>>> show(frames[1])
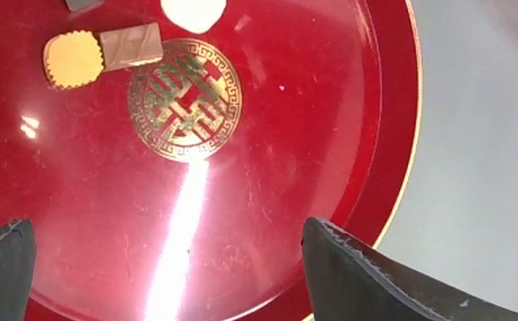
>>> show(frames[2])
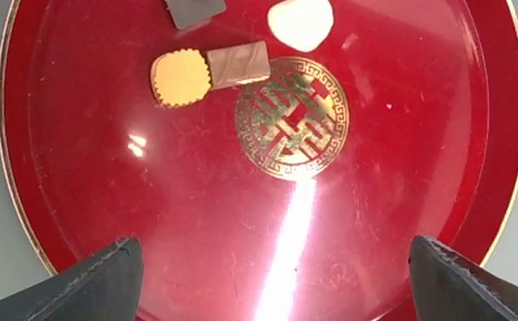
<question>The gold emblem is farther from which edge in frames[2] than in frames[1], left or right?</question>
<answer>Left</answer>
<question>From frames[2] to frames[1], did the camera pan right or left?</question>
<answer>Right</answer>
